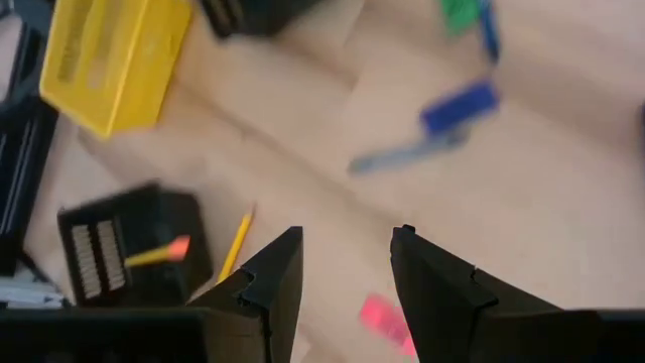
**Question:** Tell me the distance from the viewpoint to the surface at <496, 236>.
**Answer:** 8.9 in

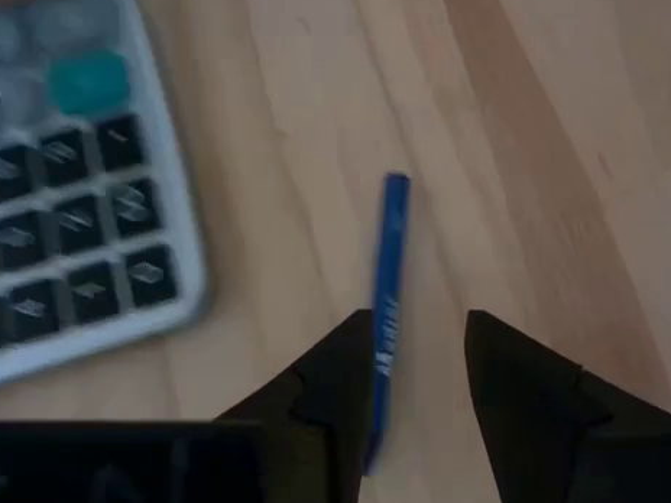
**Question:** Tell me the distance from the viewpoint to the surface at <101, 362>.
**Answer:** 6.3 in

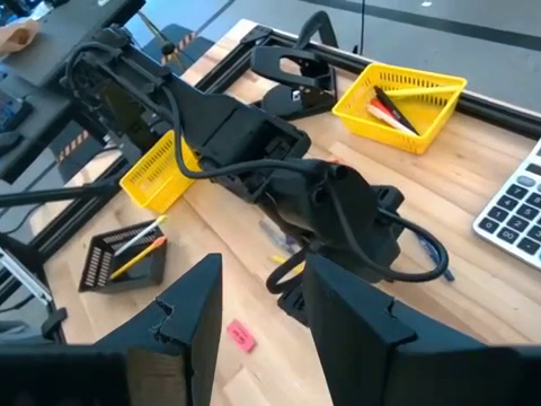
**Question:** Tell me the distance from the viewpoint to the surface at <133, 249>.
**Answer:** 25.5 in

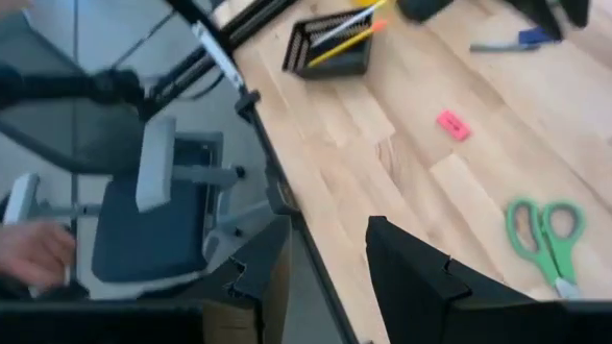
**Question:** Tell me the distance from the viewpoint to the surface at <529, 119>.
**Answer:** 17.6 in

